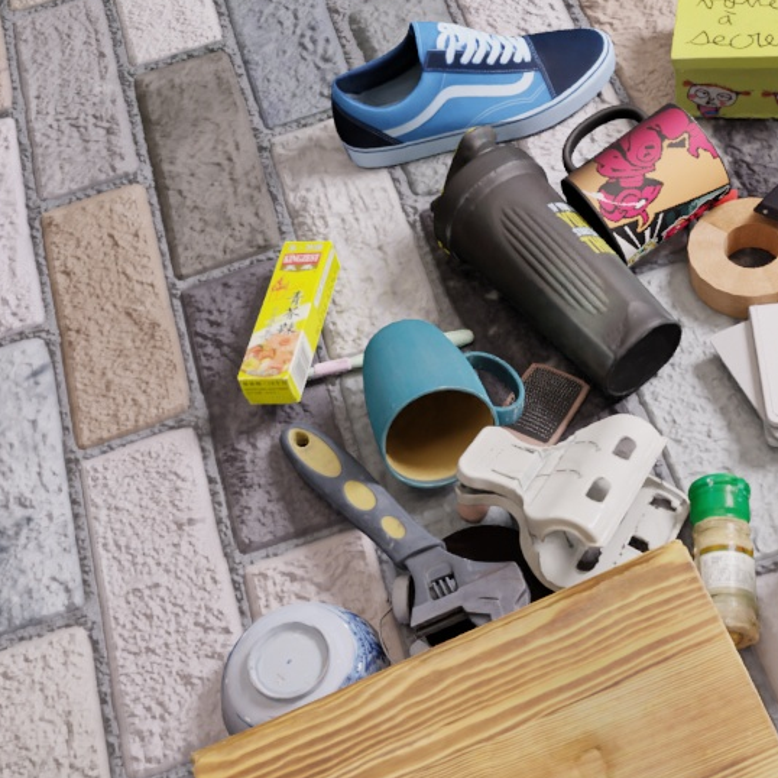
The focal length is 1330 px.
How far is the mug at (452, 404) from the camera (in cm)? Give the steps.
Opposite edges: (423, 320), (423, 489)
Real size across the view ≈ 11.8 cm
Apparent size = 489 − 320 = 169 px
Depth = focal length × real size ÷ apparent size = 1330 × 11.8 ÷ 169 = 92.9 cm
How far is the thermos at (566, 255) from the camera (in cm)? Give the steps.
Opposite edges: (451, 161), (659, 370)
Real size across the view ≈ 21.5 cm
Apparent size = √((659 − 451)² + (370 − 161)²) = 295 px
Depth = focal length × real size ÷ apparent size = 1330 × 21.5 ÷ 295 = 96.9 cm
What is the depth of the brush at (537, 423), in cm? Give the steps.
Opposite edges: (560, 369), (484, 522)
Real size across the view ≈ 12.0 cm
Apparent size = √((560 − 484)² + (522 − 369)²) = 171 px
Depth = focal length × real size ÷ apparent size = 1330 × 12.0 ÷ 171 = 93.3 cm
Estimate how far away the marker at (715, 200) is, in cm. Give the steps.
Opposite edges: (568, 202), (739, 195)
Real size across the view ≈ 13.3 cm
Apparent size = √((739 − 568)² + (202 − 195)²) = 171 px
Depth = focal length × real size ÷ apparent size = 1330 × 13.3 ÷ 171 = 103.4 cm
